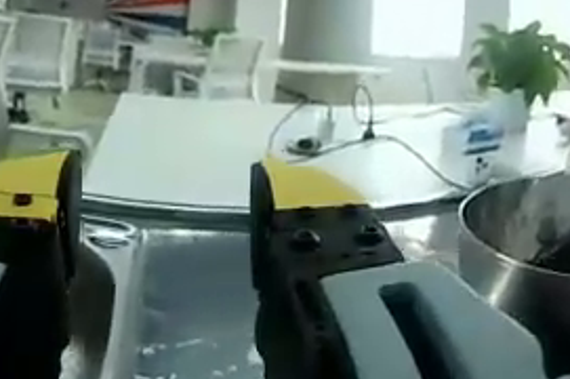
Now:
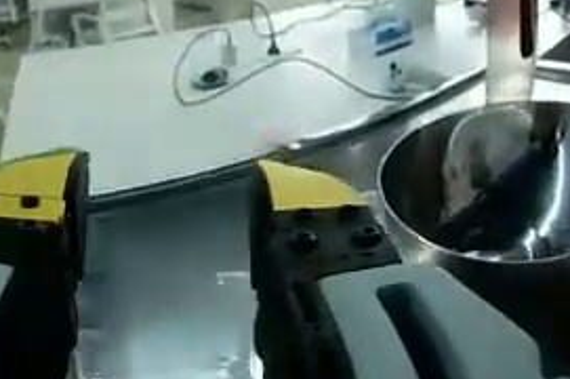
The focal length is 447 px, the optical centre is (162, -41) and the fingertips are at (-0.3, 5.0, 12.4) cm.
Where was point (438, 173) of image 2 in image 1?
[509, 225]
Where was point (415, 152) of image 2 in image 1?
[489, 206]
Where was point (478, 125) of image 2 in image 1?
[552, 185]
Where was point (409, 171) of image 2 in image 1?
[481, 224]
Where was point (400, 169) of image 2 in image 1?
[472, 221]
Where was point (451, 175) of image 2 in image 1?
[520, 223]
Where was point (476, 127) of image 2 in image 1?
[550, 187]
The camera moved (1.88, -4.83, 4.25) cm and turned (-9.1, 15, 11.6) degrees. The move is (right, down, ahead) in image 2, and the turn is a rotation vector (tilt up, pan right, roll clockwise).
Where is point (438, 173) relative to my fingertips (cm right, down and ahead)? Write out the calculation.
In image 1: (509, 225)
Lens distortion: too large to triangulate
Estimated depth ≈ 25.2 cm
Right of the camera ≈ 20.1 cm
Down from the camera ≈ 15.6 cm
From the fingertips = (right, down, depth) - fingertips = (20.1, 15.6, 25.2) - (-0.3, 5.0, 12.4) = (20.4, 10.6, 12.8) cm
Between the fingers? no
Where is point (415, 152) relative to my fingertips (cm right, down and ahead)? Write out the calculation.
In image 1: (489, 206)
Lens distortion: too large to triangulate
Estimated depth ≈ 26.8 cm
Right of the camera ≈ 18.6 cm
Down from the camera ≈ 14.2 cm
From the fingertips = (right, down, depth) - fingertips = (18.6, 14.2, 26.8) - (-0.3, 5.0, 12.4) = (18.9, 9.2, 14.4) cm
Between the fingers? no
